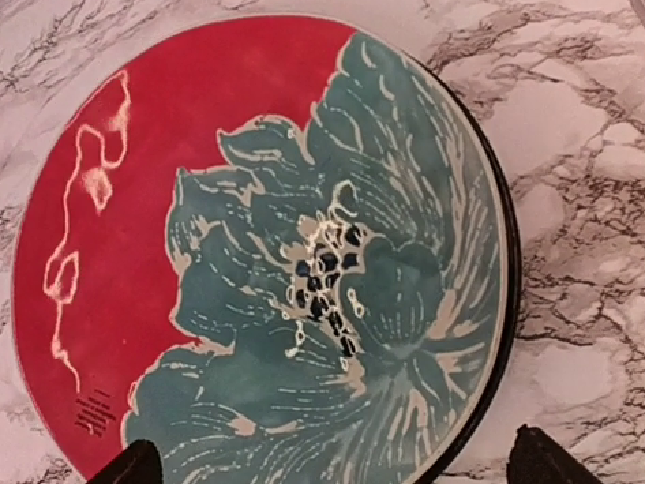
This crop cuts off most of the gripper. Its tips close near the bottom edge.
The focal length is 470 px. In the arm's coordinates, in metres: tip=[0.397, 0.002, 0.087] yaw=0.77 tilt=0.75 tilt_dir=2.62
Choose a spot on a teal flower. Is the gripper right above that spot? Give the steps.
Teal flower: pixel (258, 276)
Spot straight below the gripper: (371, 428)
Offset right in the image ≈ -0.043 m
Offset up in the image ≈ 0.054 m
Image right, in the arm's axes = (cos(yaw), sin(yaw)) = (cos(0.77), sin(0.77)) = (0.718, 0.696)
Image up, in the arm's axes = (-sin(yaw), cos(yaw)) = (-0.696, 0.718)
Move = offset right × image right + offset up × image up = -0.043 × (0.718, 0.696) + 0.054 × (-0.696, 0.718) = (-0.068, 0.009) m
Goal = tip + move = (0.397, 0.002) + (-0.068, 0.009) = (0.329, 0.011) m
Distance to move = √((-0.068)² + 0.009²) = 0.069 m
Lined up (within 0.02 m)? 0.069 ≥ 0.02, so no
